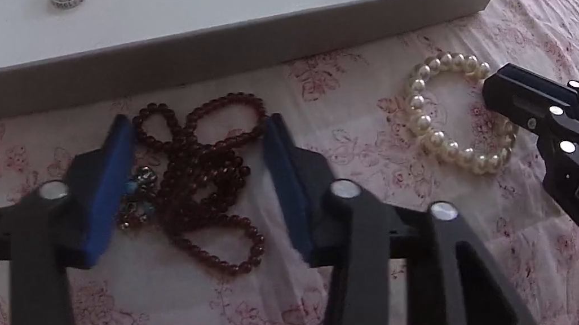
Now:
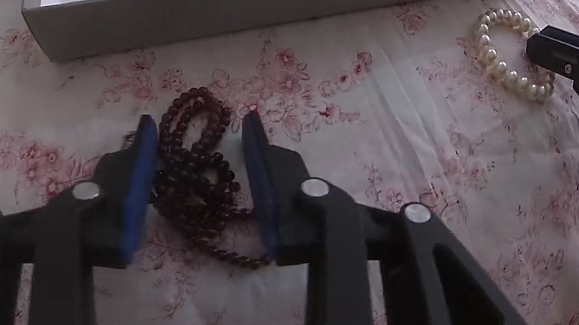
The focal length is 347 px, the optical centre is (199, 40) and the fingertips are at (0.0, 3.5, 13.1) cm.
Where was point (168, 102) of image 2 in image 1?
[11, 183]
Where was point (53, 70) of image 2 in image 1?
out of view
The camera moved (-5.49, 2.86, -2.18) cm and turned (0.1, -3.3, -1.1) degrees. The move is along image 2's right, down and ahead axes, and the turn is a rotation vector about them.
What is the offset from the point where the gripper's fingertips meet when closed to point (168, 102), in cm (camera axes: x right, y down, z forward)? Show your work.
Match in image 1: (11, 183)
Lens distortion: too large to triangulate
Depth by eye ~ 13.6 cm
Right of the camera = (x - centre x) * depth / focal length = (168 - 199) * 13.6 / 347 = -1.2 cm
Down from the camera = (y - centre y) * depth / focal length = (102 - 40) * 13.6 / 347 = 2.4 cm
Offset = (right, down, depth) - fingertips = (-1.2, 2.4, 13.6) - (0.0, 3.5, 13.1) = (-1.2, -1.1, 0.5) cm
Between the fingers? maybe
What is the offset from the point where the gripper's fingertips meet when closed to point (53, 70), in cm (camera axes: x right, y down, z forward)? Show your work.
Match in image 1: out of view, so can't triangulate
Depth by eye ~ 14.7 cm
Right of the camera ~ -6.6 cm
Down from the camera ~ 1.3 cm
Offset = (right, down, depth) - fingertips = (-6.6, 1.3, 14.7) - (0.0, 3.5, 13.1) = (-6.6, -2.2, 1.6) cm
Between the fingers? no
